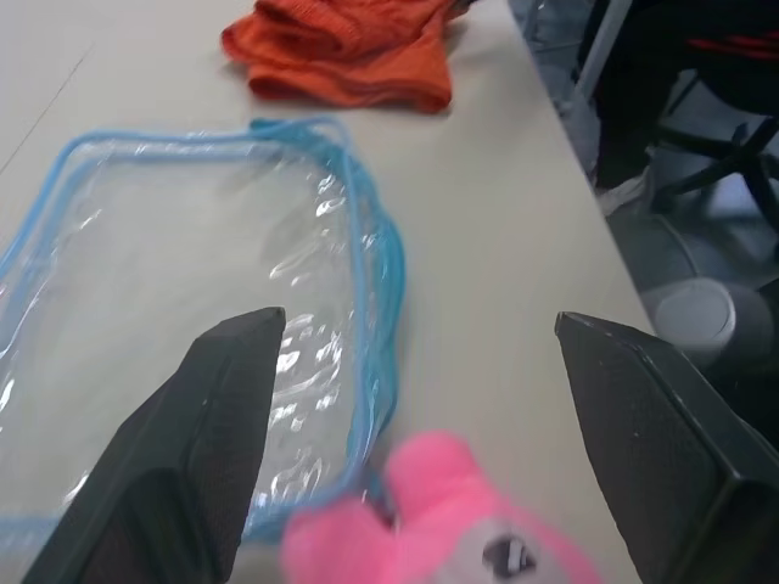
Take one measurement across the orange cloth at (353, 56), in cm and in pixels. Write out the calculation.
True size ≈ 18.9 cm
Endpoints: (229, 56), (446, 56)
Apparent size = 446 − 229 = 217 px
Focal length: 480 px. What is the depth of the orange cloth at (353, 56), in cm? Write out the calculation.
Distance from the camera = focal length × true size / apparent size = 480 × 18.9 / 217 = 41.8 cm
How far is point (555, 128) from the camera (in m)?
0.383
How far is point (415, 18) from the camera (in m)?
0.404
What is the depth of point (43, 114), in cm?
38.4
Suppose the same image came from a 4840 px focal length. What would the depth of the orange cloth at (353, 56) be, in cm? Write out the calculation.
Distance from the camera = focal length × true size / apparent size = 4840 × 18.9 / 217 = 421.5 cm
